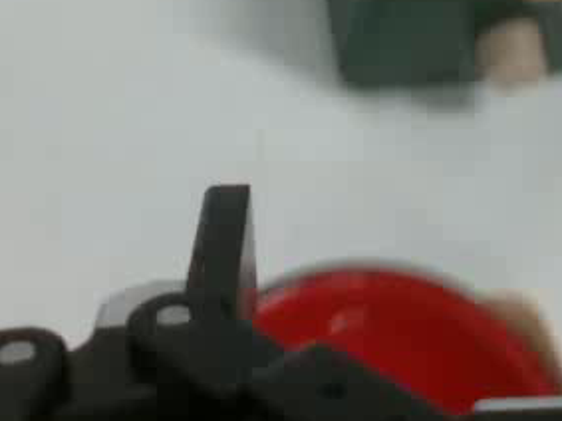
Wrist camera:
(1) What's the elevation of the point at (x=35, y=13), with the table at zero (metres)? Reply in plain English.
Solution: Relative to the table, the height of the point at (x=35, y=13) is 0.000 meters.
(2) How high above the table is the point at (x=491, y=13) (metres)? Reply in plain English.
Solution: The point at (x=491, y=13) is 0.073 meters above the table.
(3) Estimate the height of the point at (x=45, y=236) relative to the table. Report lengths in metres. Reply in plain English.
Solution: Relative to the table, the height of the point at (x=45, y=236) is 0.000 meters.
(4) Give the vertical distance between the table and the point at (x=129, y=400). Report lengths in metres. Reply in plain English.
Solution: Measured up from the table, the point at (x=129, y=400) is at 0.358 meters.
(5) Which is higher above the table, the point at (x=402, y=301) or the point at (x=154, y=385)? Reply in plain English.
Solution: Of the point at (x=402, y=301) and the point at (x=154, y=385), the point at (x=154, y=385) is higher.
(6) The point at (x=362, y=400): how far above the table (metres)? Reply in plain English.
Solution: Relative to the table, the height of the point at (x=362, y=400) is 0.375 meters.
